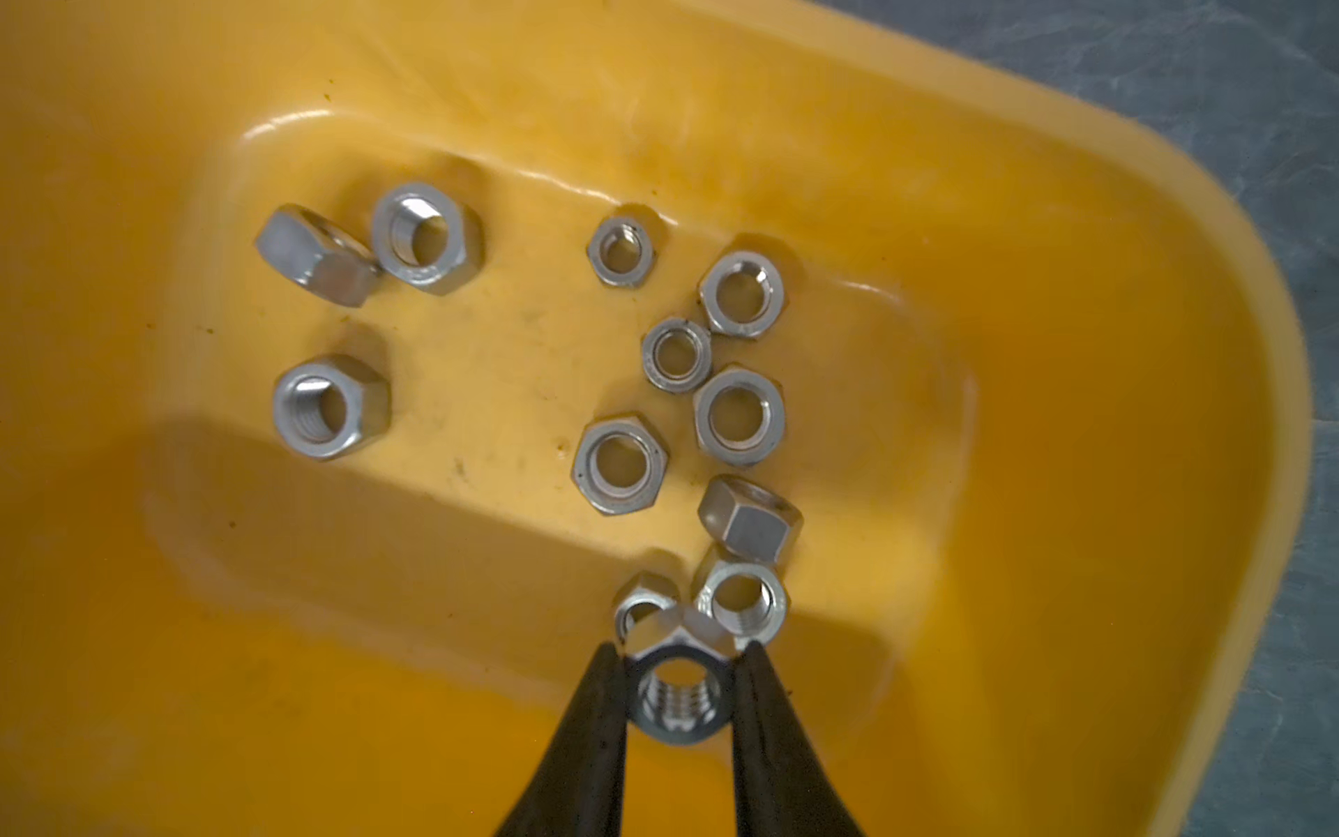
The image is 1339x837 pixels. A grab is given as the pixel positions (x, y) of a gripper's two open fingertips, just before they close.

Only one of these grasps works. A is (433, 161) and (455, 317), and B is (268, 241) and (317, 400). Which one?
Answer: A

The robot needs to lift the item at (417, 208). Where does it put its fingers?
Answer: [[351, 141], [409, 361]]

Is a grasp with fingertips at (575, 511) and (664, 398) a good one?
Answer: Yes

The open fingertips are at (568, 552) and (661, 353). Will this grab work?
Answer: Yes

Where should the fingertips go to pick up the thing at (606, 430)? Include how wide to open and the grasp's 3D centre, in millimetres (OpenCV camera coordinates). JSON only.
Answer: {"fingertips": [[556, 444], [686, 485]], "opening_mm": 38, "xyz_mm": [-14, 14, 130]}

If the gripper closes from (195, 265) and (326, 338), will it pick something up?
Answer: No

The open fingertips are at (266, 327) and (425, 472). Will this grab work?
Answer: Yes

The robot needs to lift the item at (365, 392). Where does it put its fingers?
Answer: [[280, 353], [401, 461]]

